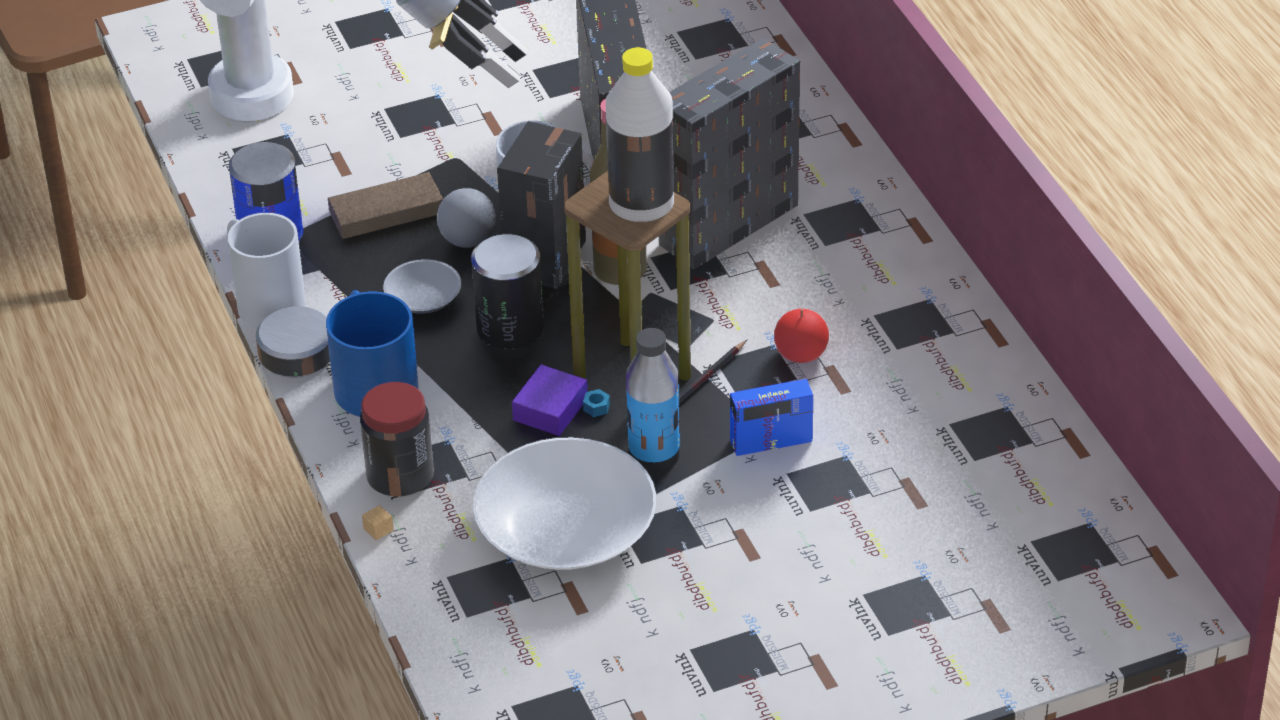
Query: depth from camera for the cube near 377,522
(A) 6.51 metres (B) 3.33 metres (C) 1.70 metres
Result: (B)
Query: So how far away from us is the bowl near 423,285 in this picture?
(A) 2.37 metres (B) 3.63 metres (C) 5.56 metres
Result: (B)
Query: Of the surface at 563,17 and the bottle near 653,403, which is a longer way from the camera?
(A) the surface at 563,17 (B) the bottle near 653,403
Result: (A)
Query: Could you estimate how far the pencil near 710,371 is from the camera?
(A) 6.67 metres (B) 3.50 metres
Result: (B)
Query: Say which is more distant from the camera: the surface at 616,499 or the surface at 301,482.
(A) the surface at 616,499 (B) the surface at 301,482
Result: (B)
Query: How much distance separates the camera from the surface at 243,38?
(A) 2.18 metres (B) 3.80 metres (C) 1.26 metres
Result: (B)
